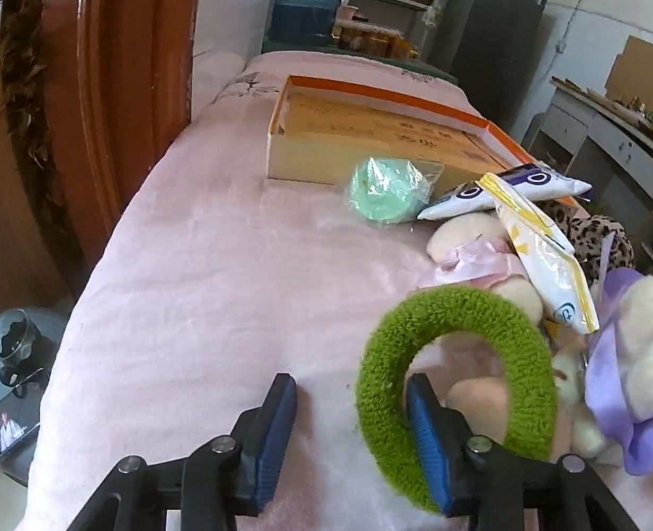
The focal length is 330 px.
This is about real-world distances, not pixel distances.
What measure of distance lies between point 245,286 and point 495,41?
2.56m

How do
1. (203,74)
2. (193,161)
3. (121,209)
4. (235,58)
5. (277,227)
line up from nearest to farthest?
(277,227) → (193,161) → (121,209) → (203,74) → (235,58)

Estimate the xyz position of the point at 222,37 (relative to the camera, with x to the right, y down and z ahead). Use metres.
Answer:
(-0.164, -0.350, 0.389)

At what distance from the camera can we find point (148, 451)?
0.291 feet

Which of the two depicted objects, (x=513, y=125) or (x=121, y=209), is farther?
(x=513, y=125)

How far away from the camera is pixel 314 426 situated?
108 millimetres

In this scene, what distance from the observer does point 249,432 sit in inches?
3.15

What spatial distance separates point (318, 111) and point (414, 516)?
0.38m

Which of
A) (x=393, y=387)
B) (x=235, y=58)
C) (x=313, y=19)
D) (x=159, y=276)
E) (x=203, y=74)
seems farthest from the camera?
(x=313, y=19)

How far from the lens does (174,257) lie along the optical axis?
158 millimetres

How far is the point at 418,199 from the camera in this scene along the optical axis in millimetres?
183

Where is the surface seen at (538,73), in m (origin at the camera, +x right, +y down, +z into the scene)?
(1.587, -1.567, 1.808)

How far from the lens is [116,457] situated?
3.29 inches

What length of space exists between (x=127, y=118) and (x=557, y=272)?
1.113ft

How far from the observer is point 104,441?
8.6 centimetres

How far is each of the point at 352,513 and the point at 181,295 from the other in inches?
4.59

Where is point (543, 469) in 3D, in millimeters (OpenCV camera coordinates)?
(54, 50, 56)

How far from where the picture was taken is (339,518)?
8.3 centimetres

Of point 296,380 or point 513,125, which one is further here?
point 513,125

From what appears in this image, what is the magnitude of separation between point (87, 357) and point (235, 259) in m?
0.09

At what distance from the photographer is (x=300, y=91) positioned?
380mm

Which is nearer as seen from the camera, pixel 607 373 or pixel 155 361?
pixel 607 373

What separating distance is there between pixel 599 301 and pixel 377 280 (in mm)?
110
